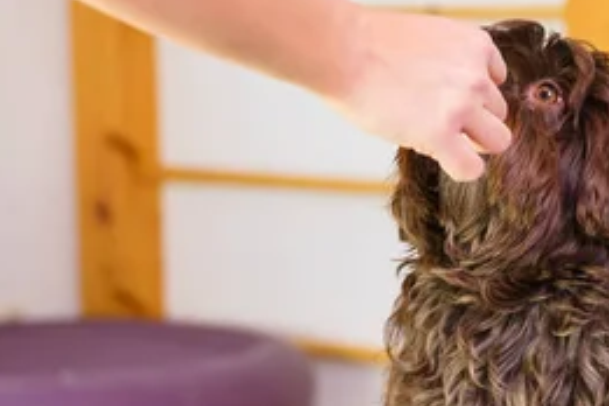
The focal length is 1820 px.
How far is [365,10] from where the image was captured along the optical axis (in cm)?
116

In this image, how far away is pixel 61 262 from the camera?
3609 mm

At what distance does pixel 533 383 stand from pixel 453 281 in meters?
0.11

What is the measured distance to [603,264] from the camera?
1486 millimetres

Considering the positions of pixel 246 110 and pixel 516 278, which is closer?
pixel 516 278

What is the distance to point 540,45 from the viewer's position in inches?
58.1

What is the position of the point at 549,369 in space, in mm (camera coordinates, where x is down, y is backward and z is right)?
(138, -1496, 202)

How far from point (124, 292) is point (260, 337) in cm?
48

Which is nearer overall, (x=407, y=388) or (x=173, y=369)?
(x=407, y=388)

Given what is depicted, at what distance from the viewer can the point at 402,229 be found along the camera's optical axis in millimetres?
1514

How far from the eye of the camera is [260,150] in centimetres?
333

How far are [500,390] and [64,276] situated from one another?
221cm

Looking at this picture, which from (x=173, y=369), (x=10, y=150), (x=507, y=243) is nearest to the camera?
(x=507, y=243)

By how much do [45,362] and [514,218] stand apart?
1.95m

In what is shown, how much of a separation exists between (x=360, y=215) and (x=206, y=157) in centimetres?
36

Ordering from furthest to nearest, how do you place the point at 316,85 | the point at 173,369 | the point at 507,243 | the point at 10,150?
the point at 10,150
the point at 173,369
the point at 507,243
the point at 316,85

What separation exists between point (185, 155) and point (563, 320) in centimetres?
201

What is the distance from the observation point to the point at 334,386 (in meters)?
3.35

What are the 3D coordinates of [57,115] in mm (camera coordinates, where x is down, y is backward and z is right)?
(-169, -3565, -480)

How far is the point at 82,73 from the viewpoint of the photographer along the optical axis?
140 inches

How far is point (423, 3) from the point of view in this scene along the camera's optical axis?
121 inches

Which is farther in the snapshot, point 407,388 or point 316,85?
point 407,388

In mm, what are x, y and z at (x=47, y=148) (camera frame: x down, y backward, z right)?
(-106, -3553, -497)
